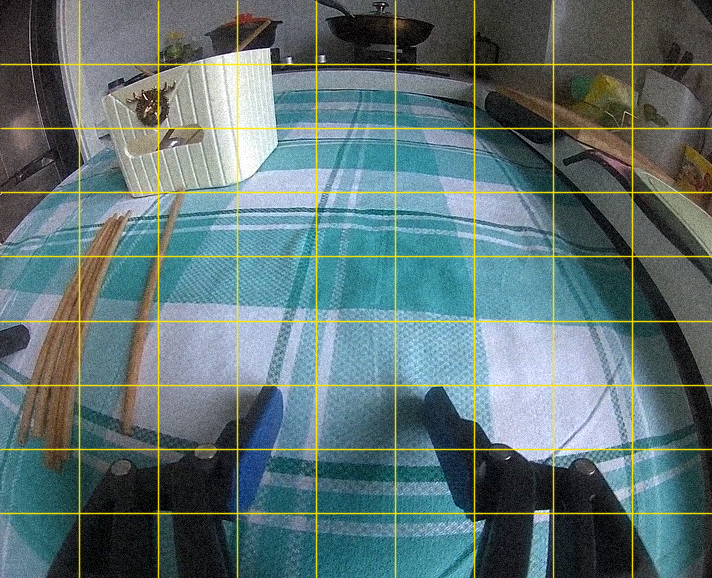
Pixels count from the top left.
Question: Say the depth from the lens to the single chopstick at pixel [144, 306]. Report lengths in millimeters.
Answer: 151 millimetres

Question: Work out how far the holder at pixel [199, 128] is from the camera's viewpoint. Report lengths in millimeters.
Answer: 212 millimetres

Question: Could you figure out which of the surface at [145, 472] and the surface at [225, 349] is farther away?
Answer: the surface at [225, 349]

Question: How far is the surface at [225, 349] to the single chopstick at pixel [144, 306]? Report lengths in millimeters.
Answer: 69 millimetres

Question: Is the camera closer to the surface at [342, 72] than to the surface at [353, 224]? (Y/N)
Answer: N

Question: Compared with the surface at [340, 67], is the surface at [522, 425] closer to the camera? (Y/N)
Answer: Y

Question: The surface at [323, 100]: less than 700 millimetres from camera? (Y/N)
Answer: Y

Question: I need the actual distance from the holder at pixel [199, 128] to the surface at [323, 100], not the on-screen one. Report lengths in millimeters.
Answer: 393 millimetres

